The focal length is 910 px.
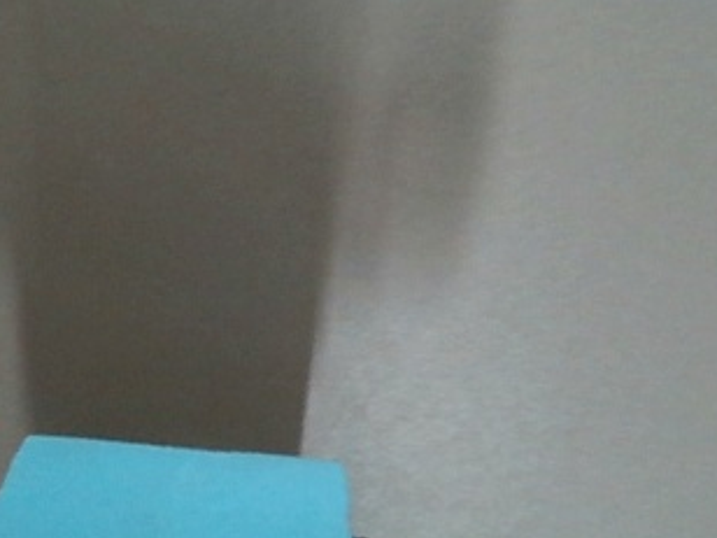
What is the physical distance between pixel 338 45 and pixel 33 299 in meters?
0.09

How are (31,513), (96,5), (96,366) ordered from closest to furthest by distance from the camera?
(31,513), (96,5), (96,366)

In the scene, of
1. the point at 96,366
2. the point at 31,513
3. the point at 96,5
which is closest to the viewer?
the point at 31,513

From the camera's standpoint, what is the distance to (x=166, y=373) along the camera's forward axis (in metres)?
0.21

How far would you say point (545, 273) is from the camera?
205 millimetres

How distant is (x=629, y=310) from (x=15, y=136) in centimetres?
14.1

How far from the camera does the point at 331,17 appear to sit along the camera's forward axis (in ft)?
0.61

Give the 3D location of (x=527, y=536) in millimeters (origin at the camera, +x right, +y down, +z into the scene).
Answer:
(40, 64, 223)

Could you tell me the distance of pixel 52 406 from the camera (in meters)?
0.21

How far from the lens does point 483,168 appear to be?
0.20m

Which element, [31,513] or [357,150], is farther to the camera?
[357,150]

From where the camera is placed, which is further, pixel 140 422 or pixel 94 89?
pixel 140 422

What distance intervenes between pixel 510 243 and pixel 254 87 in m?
0.07

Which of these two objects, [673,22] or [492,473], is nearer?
[673,22]

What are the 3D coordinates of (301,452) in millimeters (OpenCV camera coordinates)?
(-14, 44, 214)

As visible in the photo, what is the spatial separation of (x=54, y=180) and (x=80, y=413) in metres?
0.06

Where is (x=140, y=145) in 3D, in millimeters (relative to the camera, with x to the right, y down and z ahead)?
(-47, -27, 192)

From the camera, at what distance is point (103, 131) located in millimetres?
191

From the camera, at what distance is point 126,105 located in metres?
0.19

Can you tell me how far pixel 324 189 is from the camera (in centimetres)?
19.7

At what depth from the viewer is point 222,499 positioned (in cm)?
14.9

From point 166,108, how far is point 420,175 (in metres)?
0.06

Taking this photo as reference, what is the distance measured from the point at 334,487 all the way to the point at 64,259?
0.275 feet
